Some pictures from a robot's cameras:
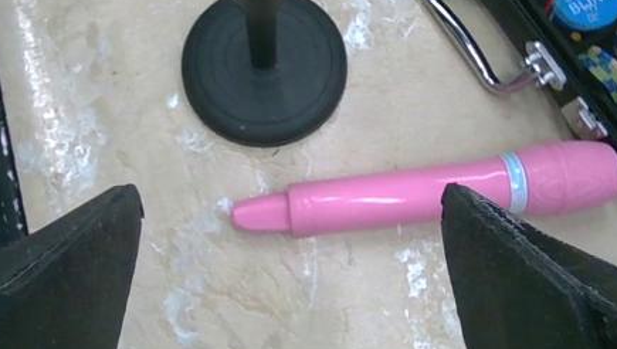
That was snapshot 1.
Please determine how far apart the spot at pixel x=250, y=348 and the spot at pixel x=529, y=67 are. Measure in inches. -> They're about 9.6 inches apart.
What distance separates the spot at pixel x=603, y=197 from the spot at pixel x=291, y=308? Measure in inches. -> The distance is about 7.8 inches.
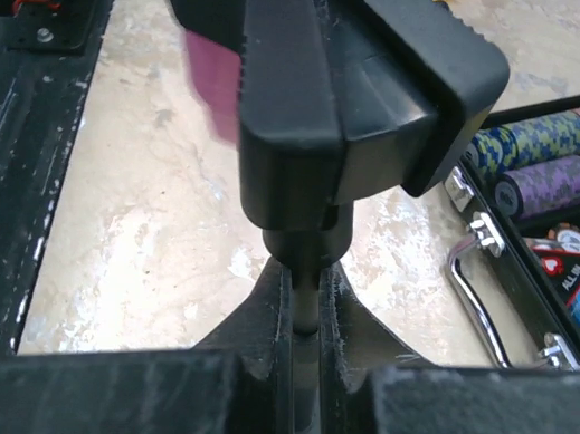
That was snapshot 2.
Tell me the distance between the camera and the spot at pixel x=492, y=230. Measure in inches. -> I'd estimate 13.2 inches.
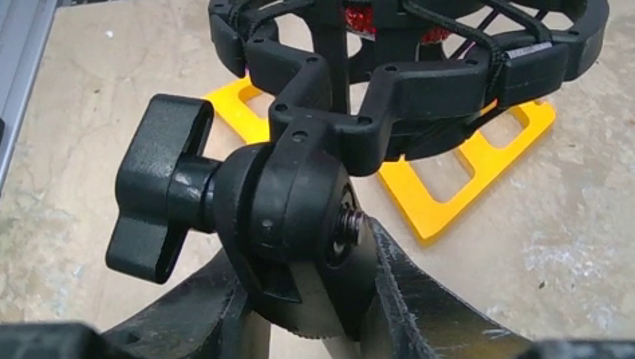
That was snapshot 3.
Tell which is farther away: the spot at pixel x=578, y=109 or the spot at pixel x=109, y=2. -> That would be the spot at pixel x=109, y=2.
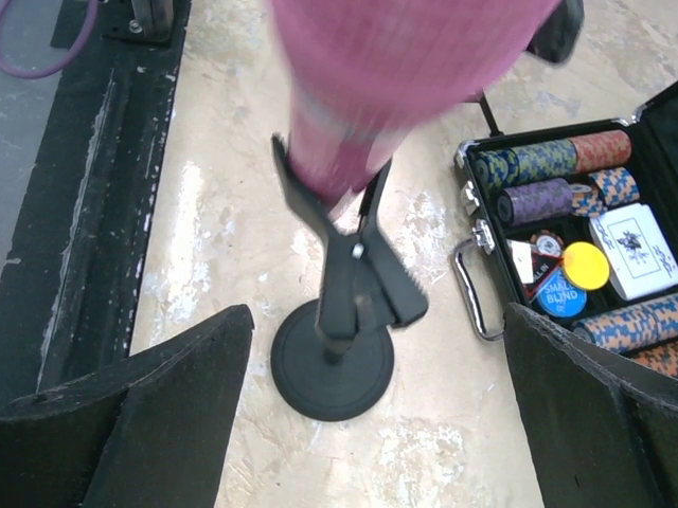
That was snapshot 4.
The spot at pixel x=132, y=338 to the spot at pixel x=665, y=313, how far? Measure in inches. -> It comes to 19.1 inches.
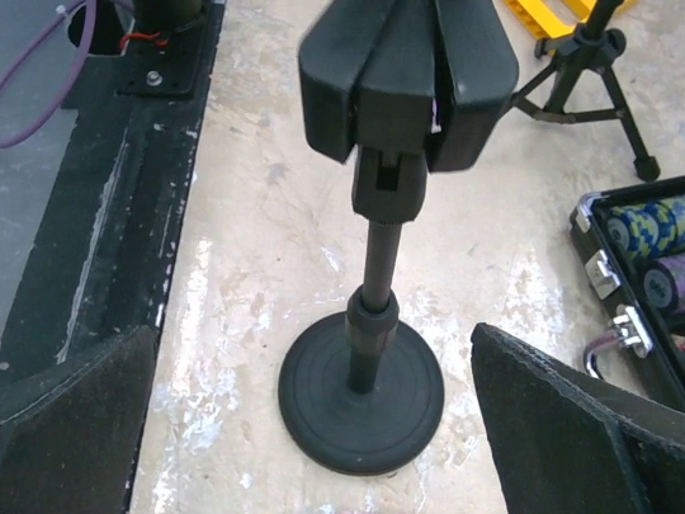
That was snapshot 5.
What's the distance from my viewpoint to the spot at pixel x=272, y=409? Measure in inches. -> Around 14.3 inches.
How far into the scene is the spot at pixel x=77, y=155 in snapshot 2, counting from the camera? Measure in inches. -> Somewhere near 15.9 inches.
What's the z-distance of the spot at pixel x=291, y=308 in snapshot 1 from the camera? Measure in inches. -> I'd estimate 15.2 inches.
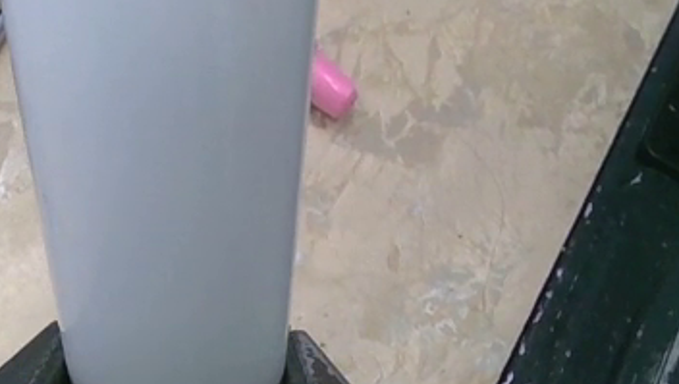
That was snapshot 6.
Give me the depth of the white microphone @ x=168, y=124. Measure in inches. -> I'd estimate 3.3 inches.
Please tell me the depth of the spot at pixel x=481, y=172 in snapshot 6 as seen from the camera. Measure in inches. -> 17.5 inches.
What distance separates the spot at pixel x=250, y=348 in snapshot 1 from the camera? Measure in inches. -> 15.0 inches from the camera.
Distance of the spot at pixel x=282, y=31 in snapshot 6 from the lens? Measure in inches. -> The depth is 3.3 inches.
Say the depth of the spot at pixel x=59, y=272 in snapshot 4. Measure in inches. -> About 16.7 inches.
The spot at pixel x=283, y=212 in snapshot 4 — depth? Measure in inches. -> 18.3 inches.
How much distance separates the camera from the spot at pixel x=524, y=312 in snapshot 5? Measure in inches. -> Estimated at 15.7 inches.
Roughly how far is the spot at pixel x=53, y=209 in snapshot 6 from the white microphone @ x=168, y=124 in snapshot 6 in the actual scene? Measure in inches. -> They're about 0.9 inches apart.
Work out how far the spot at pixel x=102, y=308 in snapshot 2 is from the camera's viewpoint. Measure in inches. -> I'd estimate 13.1 inches.
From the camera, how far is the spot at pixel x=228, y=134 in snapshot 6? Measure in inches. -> Around 3.4 inches.
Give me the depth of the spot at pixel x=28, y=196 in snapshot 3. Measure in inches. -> Its depth is about 17.4 inches.
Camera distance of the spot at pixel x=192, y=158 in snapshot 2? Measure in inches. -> Approximately 16.0 inches.
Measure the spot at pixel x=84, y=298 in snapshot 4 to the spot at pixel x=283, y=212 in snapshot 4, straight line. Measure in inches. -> It's about 7.5 inches.
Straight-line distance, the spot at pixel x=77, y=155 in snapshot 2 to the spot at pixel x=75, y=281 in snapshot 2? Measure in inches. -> Best guess: 4.5 inches.
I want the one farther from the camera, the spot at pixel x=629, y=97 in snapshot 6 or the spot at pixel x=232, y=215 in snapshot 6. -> The spot at pixel x=629, y=97 in snapshot 6 is more distant.
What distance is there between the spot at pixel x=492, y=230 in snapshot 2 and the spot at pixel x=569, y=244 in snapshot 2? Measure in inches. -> Somewhere around 2.6 inches.
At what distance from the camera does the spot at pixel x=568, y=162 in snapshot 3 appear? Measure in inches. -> I'd say 15.2 inches.
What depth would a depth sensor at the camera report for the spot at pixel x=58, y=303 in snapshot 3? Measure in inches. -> Roughly 15.6 inches.
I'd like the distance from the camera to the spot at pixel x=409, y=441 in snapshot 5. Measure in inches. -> That's 13.5 inches.
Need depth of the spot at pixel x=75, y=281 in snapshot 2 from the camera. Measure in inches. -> Around 13.5 inches.
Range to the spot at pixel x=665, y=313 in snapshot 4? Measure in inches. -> Looks like 15.7 inches.
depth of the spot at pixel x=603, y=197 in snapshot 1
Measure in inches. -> 14.7 inches.
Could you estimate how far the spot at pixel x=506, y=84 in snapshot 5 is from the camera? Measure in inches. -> 3.9 inches, roughly.
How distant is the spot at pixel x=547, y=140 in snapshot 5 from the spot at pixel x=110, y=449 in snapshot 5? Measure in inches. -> Around 17.6 inches.
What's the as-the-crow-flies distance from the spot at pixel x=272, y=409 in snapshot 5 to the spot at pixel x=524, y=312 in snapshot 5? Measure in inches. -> I'd say 7.5 inches.
